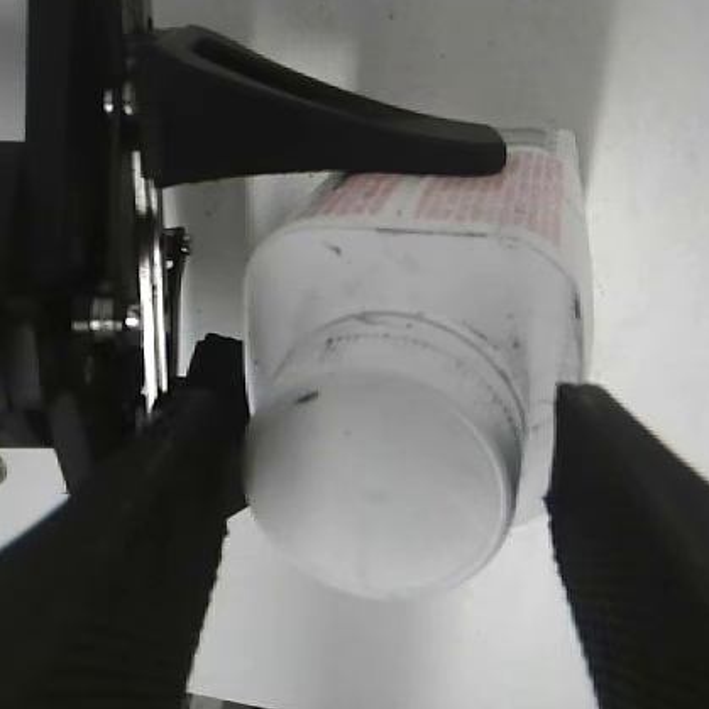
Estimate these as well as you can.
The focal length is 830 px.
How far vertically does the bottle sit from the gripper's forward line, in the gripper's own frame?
1.7 centimetres up
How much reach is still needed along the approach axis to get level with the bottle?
1.0 centimetres
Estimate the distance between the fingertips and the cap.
1.0 centimetres
